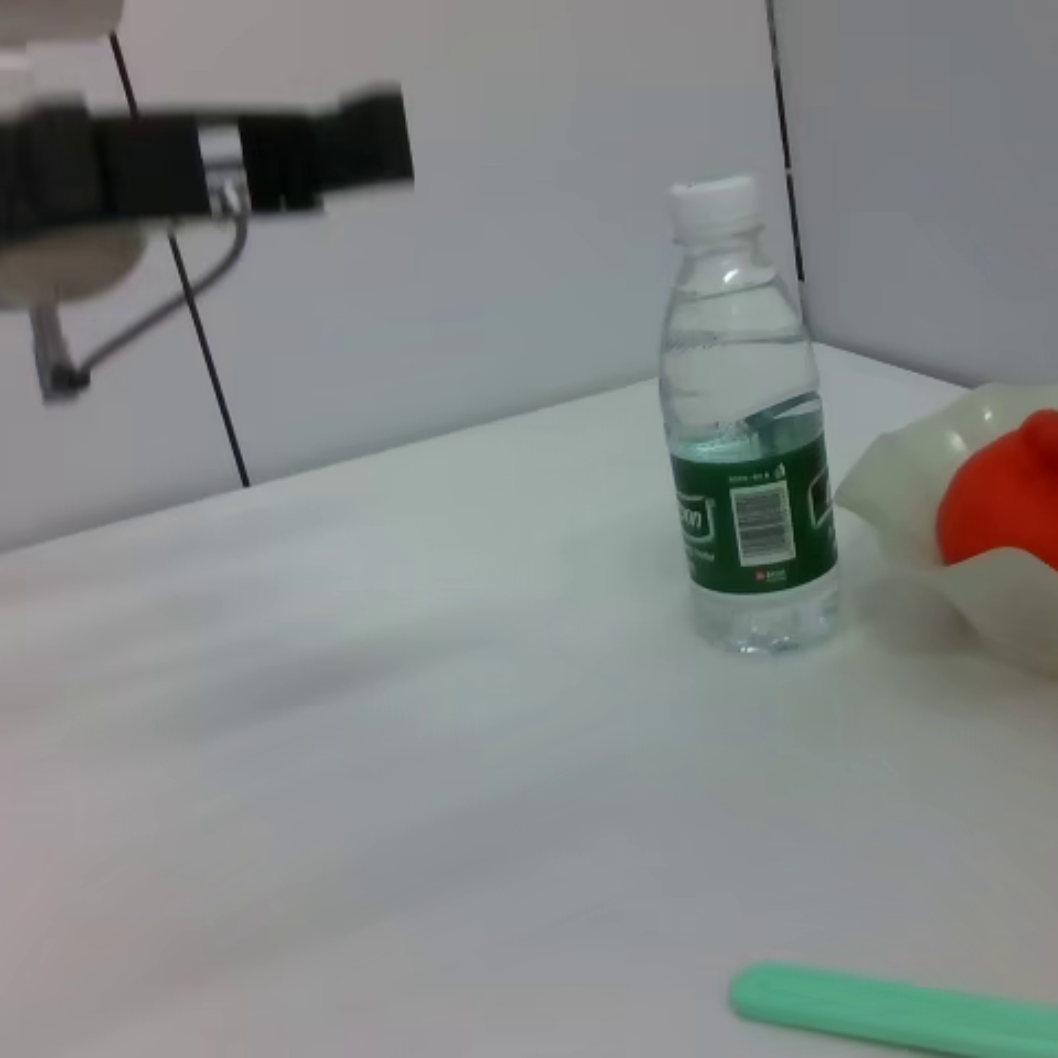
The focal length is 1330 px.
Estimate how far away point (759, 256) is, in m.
0.48
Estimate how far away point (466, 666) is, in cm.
55.7
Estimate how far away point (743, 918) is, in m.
0.38
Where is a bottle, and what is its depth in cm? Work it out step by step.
Pixel: (748, 430)
Edge pixels: (714, 181), (771, 652)
Span in pixels = √((771 - 714)² + (652 - 181)²) = 474 px
Real span ≈ 17.8 cm
Depth = focal length · real span / span in pixels = 1330 · 17.8 / 474 = 49.9 cm
